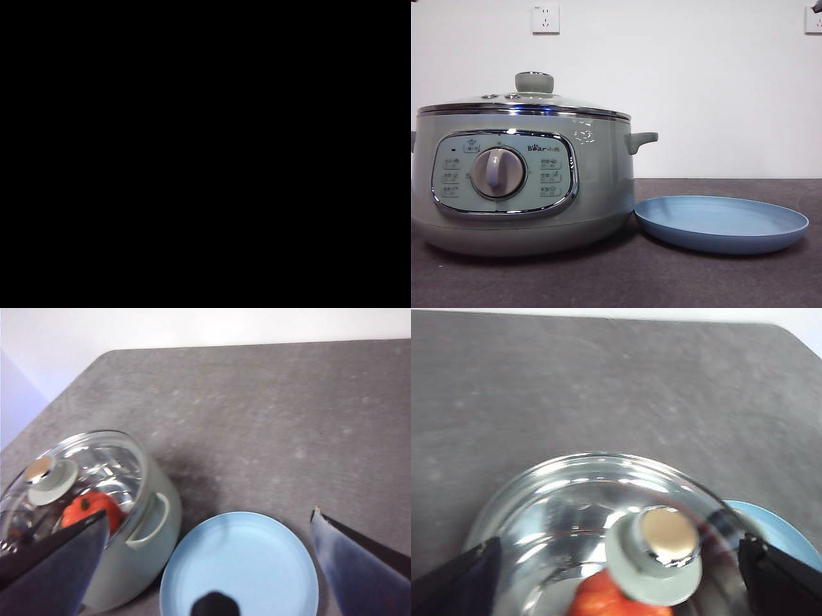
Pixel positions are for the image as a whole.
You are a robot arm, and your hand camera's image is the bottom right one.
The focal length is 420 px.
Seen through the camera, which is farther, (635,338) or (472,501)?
(635,338)

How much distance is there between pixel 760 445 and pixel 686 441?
0.142 m

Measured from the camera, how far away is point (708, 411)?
0.737m

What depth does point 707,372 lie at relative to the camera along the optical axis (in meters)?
0.831

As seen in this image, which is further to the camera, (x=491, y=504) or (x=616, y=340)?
(x=616, y=340)

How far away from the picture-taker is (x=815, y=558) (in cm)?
53.9

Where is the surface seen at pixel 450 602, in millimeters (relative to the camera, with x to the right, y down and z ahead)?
(-39, 33, 100)

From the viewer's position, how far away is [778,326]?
1.130m

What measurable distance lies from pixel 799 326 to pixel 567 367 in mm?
763

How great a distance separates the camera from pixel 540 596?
369mm

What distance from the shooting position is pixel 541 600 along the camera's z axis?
1.208ft

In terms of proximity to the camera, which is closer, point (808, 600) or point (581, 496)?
point (808, 600)

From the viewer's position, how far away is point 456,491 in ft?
1.542

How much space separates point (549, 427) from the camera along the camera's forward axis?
585 mm

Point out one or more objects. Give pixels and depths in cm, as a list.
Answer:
- lid [596,519]: 38.5 cm

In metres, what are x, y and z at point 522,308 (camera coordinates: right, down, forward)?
(-0.166, -0.271, 0.755)

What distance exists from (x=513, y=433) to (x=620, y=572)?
343 millimetres

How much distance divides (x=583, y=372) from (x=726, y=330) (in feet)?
1.560
